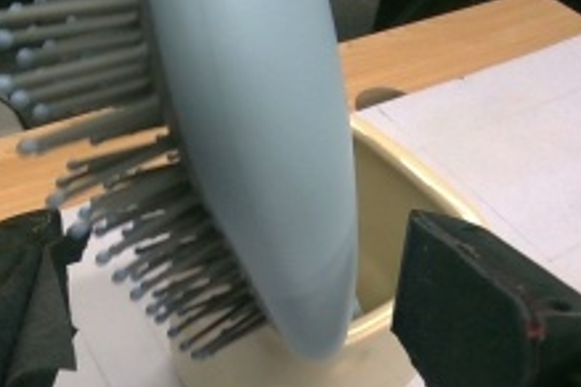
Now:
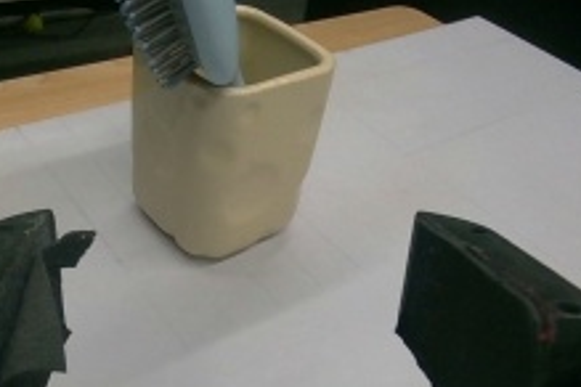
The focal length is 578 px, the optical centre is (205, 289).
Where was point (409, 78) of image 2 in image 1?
[549, 121]
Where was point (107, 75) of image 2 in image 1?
hidden
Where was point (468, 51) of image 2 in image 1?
out of view
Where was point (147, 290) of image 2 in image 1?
out of view
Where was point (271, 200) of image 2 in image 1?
out of view
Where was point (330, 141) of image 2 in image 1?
hidden
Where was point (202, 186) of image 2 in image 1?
out of view
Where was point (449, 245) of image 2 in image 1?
on the gripper
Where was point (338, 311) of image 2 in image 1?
out of view
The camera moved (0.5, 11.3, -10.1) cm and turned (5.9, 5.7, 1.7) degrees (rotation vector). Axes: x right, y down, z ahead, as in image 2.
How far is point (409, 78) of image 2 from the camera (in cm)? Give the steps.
In image 1: (549, 121)
Lens distortion: small
Without the rotation = (549, 121) rotated by (-5.9, -5.7, -1.7) degrees = (464, 182)
Disparity in y = 182 - 78 = 104 px
Pixels from centre = 182 - 289 = -107 px
Depth = (focal length * move down - pixels from centre * move ahead) / disparity = (578 * 11.3 - (-107) * (-10.1)) / 104 = (6531.4 - 1080.7) / 104 = 5450.7 / 104 = 52.4 cm
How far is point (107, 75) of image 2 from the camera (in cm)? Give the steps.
In image 1: hidden, so can't triangulate
Depth ~ 50.4 cm
